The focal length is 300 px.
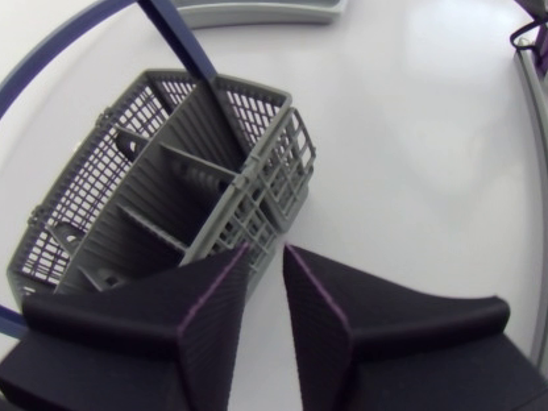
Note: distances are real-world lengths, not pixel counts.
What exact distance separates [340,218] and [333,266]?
0.18 meters

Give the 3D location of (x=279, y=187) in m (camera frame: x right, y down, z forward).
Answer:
(0.004, -0.013, 0.216)

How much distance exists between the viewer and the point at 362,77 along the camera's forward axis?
1.061 ft

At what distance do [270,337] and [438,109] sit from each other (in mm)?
284

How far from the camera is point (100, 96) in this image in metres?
0.44

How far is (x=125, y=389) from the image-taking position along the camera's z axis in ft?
0.10

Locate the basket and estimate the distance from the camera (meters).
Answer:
[162, 192], 0.215 meters

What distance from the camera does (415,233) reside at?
0.23 m

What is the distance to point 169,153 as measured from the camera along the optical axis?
8.02 inches

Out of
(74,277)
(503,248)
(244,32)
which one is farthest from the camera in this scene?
(244,32)

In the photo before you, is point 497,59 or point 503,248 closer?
point 503,248

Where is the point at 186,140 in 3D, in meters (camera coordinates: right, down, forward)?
(-0.065, -0.048, 0.210)

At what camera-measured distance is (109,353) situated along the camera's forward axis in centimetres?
3.6

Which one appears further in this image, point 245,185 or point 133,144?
point 133,144

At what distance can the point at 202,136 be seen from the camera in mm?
216

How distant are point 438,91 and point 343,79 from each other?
0.12m

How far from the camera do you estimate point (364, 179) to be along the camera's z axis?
0.878ft

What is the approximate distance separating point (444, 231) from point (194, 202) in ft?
0.71
